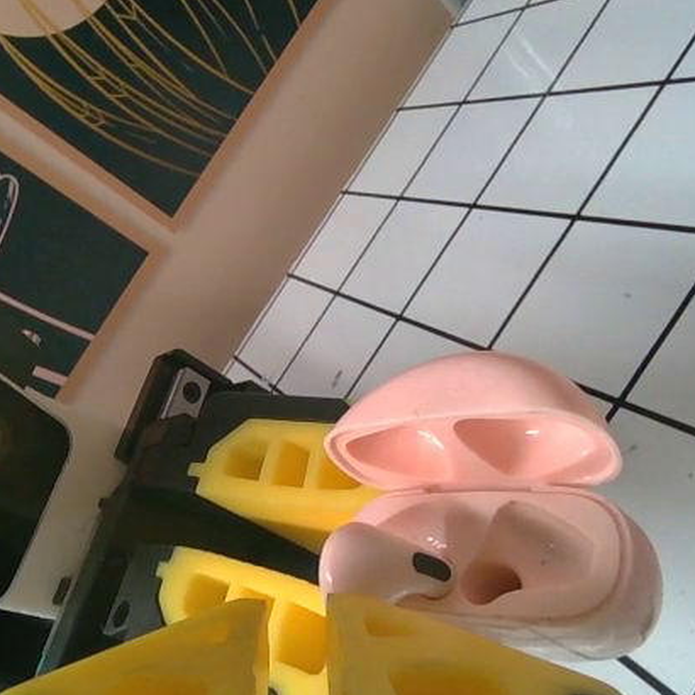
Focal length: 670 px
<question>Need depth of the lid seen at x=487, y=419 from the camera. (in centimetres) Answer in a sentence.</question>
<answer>Measured from the camera, the lid seen at x=487, y=419 is 10.1 cm away.</answer>
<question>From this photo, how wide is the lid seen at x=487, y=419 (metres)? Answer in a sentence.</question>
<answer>The real width of the lid seen at x=487, y=419 is roughly 0.022 m.</answer>
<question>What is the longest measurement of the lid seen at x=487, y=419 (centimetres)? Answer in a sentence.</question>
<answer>At full length, the lid seen at x=487, y=419 measures close to 3.8 cm.</answer>
